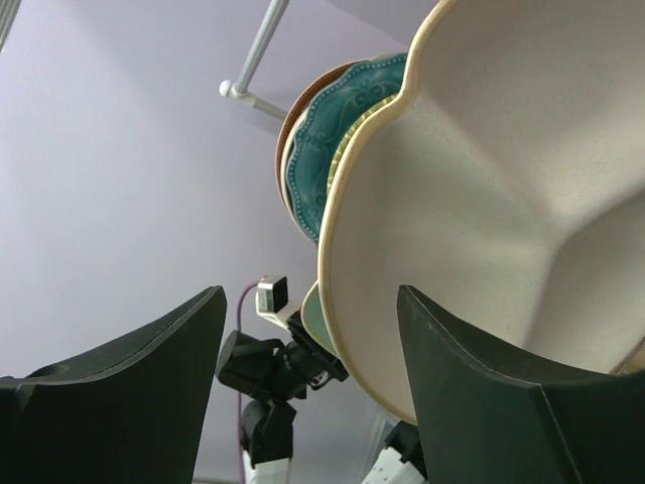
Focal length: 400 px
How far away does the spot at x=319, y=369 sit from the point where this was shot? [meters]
approx. 0.503 m
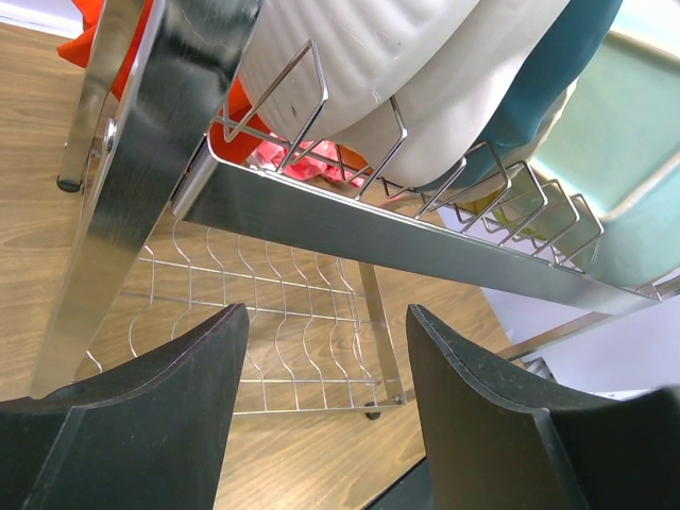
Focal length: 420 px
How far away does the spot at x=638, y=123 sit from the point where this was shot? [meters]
approx. 0.209 m
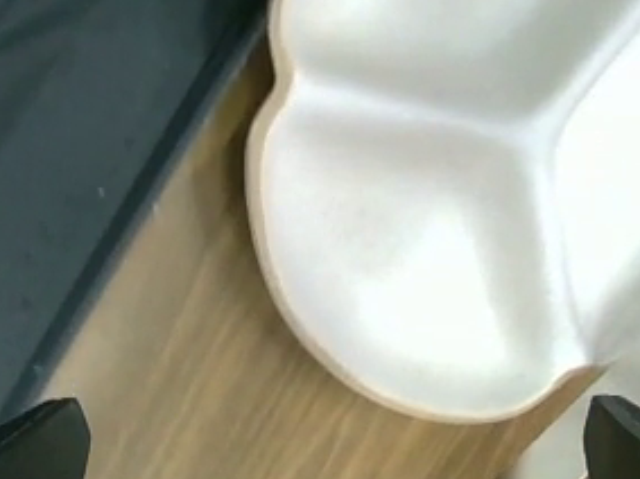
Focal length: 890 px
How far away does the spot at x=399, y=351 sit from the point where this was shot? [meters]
approx. 0.319 m
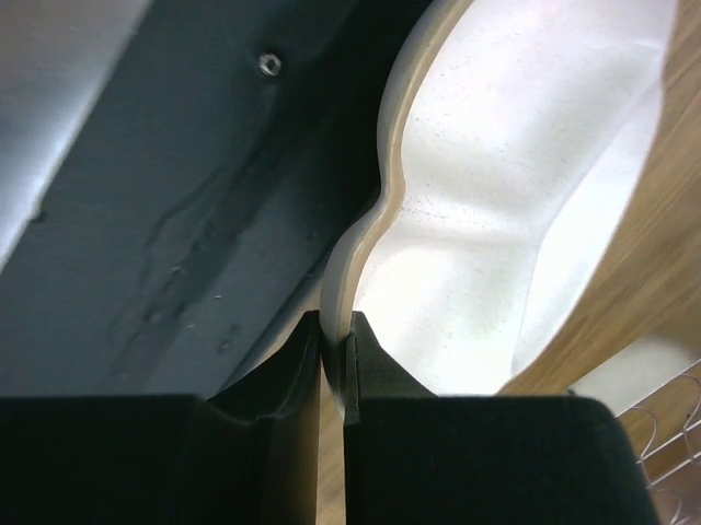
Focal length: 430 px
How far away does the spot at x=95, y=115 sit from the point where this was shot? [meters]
approx. 0.174 m
